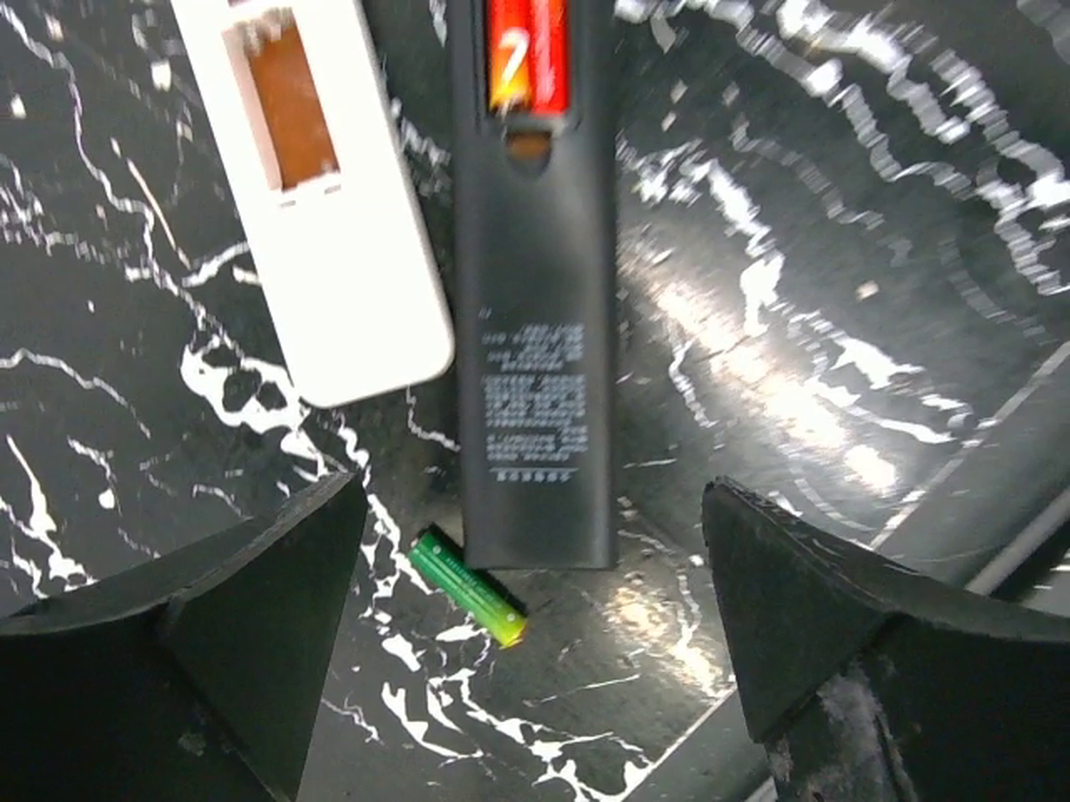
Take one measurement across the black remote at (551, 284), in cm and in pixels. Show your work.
True span ≈ 4.3 cm
Endpoints: (455, 286), (614, 283)
Span in pixels = √((614 - 455)² + (286 - 283)²) = 159 px
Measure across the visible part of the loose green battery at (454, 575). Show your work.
True span ≈ 4.3 cm
Endpoints: (419, 539), (519, 640)
Span in pixels = √((519 - 419)² + (640 - 539)²) = 142 px
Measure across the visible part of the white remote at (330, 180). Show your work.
True span ≈ 4.8 cm
Endpoints: (238, 209), (401, 158)
Span in pixels = √((401 - 238)² + (209 - 158)²) = 171 px
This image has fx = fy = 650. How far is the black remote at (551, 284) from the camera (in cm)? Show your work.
Depth = focal length × true span / span in pixels = 650 × 4.3 / 159 = 17.6 cm
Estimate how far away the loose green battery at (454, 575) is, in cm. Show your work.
Depth = focal length × true span / span in pixels = 650 × 4.3 / 142 = 19.7 cm
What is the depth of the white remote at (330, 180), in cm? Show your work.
Depth = focal length × true span / span in pixels = 650 × 4.8 / 171 = 18.2 cm
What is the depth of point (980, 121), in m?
0.176
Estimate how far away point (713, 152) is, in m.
0.184
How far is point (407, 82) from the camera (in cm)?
18.9
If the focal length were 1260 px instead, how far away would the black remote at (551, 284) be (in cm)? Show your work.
Depth = focal length × true span / span in pixels = 1260 × 4.3 / 159 = 34.1 cm
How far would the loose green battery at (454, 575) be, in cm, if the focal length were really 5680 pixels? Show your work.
Depth = focal length × true span / span in pixels = 5680 × 4.3 / 142 = 172.0 cm
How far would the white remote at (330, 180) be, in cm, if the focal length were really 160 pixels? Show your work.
Depth = focal length × true span / span in pixels = 160 × 4.8 / 171 = 4.5 cm
